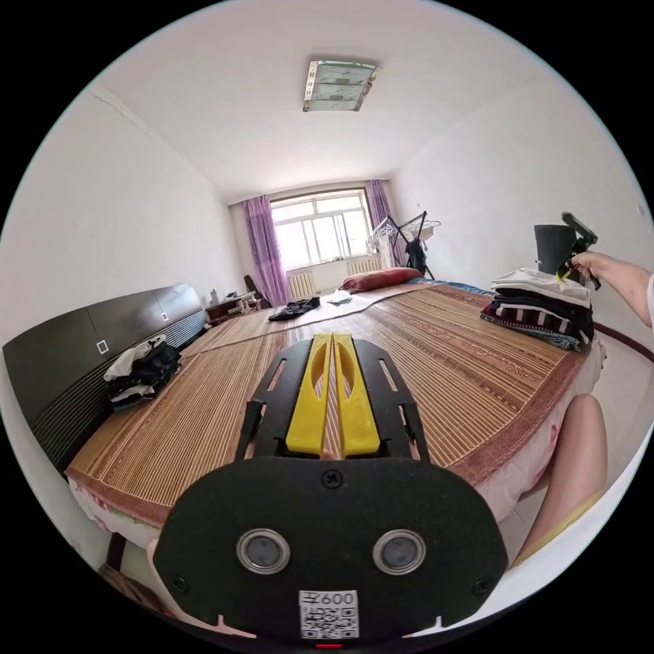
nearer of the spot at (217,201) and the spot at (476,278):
spot at (476,278)
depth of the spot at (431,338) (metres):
0.7
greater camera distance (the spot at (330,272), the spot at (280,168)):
spot at (330,272)
